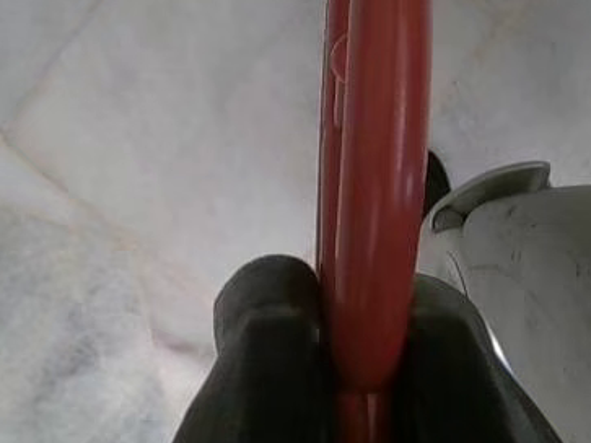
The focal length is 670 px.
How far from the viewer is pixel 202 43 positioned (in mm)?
643

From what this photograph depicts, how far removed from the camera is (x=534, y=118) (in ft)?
2.032

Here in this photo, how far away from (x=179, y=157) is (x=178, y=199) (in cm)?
4.3

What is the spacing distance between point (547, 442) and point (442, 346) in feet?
0.044

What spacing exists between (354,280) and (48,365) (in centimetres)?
71.8

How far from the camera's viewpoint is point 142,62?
2.140 feet

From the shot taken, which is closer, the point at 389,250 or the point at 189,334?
the point at 389,250

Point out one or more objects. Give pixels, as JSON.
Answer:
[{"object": "red hanger", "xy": [383, 78]}]

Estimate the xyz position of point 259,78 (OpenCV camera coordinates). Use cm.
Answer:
(-3.4, -13.7, 64.2)

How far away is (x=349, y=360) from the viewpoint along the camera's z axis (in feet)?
0.225

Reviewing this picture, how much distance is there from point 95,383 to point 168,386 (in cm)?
8.2

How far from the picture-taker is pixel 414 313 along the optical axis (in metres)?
0.073

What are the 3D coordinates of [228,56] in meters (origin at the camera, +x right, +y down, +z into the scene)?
(-0.064, -0.160, 0.642)

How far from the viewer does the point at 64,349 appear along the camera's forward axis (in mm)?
707

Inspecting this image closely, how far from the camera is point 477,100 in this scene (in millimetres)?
622

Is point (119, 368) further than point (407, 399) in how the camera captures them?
Yes

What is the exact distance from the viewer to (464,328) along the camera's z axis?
71 millimetres

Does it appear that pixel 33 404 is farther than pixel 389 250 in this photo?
Yes
